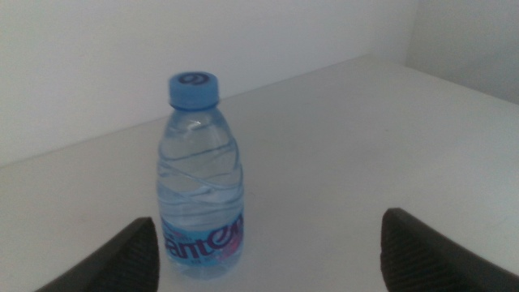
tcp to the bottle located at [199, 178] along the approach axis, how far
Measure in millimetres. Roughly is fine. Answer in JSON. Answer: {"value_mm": 113}
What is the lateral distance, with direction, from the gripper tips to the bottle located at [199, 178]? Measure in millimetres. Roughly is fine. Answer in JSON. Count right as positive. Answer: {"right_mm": -42}
